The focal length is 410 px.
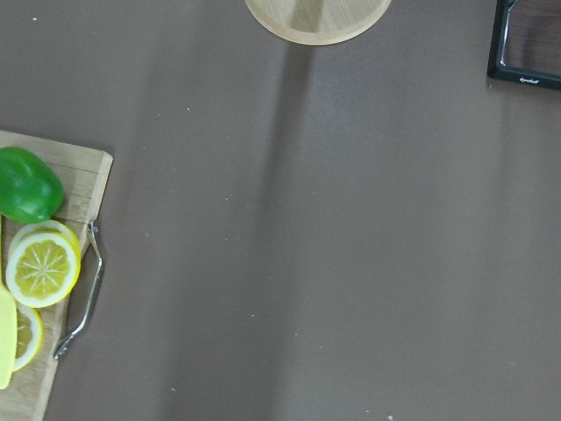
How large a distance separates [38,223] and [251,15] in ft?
0.841

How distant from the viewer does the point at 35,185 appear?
30.4cm

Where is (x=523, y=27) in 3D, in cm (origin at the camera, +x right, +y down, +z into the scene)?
(21.2, -15.9, 35.4)

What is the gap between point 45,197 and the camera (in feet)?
1.009

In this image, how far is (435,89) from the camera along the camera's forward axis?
1.169 feet

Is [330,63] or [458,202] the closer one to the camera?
[458,202]

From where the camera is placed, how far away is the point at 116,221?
1.152ft

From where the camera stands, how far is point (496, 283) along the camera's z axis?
1.078ft

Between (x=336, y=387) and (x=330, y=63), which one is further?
(x=330, y=63)

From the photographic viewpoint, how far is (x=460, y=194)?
0.341 meters

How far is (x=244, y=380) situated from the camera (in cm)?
32.6

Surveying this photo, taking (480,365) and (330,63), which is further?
(330,63)

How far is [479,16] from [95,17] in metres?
0.354

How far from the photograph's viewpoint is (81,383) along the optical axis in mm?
332

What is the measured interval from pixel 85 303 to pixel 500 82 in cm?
40.4

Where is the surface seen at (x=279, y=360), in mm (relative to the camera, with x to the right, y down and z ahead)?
(-2, 123, 327)

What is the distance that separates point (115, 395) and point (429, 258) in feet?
0.920

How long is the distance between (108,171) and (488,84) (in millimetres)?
341

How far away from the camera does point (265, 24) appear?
0.370 meters

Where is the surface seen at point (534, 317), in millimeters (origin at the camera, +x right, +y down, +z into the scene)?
(202, 86, 323)

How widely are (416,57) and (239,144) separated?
0.176m
